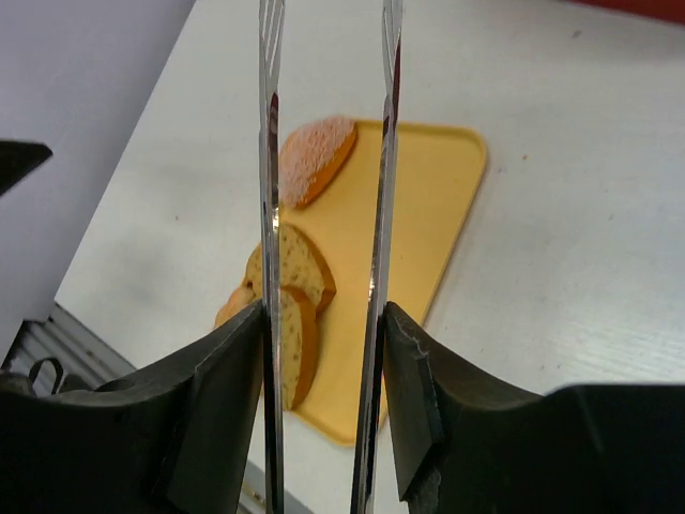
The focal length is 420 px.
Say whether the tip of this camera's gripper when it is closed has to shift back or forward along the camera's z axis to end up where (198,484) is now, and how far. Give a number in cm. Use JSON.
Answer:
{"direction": "back", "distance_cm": 7.2}

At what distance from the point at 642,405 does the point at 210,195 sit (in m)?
0.601

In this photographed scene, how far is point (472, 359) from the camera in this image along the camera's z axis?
0.336 m

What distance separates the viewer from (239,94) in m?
0.625

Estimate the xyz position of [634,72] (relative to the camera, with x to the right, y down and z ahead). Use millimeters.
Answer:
(236, -155, 336)

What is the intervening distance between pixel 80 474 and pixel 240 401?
5.9 centimetres

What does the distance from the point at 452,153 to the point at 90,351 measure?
0.609 m

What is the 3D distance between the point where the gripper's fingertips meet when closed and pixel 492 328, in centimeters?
22.7

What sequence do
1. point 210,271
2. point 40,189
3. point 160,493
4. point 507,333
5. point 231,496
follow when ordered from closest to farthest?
point 160,493
point 231,496
point 507,333
point 210,271
point 40,189

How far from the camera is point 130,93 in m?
0.796

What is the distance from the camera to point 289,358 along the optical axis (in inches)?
15.04

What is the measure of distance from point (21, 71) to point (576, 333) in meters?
0.854

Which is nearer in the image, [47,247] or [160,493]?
[160,493]

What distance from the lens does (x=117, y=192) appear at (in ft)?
2.410

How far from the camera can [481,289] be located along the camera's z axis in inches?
13.73

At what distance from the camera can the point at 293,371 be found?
38.0 cm

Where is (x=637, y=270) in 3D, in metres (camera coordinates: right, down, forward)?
(0.209, 0.005, 0.294)

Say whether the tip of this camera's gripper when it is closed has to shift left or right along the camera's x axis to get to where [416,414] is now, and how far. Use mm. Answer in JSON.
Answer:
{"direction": "right", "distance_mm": 20}

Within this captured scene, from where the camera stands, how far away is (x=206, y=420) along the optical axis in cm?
8.0

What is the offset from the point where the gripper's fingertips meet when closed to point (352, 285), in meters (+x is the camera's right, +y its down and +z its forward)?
(0.016, 0.005, 0.264)

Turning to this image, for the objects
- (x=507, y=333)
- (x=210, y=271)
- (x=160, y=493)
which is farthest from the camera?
(x=210, y=271)

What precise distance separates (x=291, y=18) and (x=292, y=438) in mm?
571

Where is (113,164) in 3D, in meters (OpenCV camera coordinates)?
(-0.441, -0.191, 0.801)

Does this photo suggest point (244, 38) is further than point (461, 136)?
Yes

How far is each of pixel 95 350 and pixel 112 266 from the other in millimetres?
134

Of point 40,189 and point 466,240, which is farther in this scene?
point 40,189

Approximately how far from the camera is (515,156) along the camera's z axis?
0.367 meters
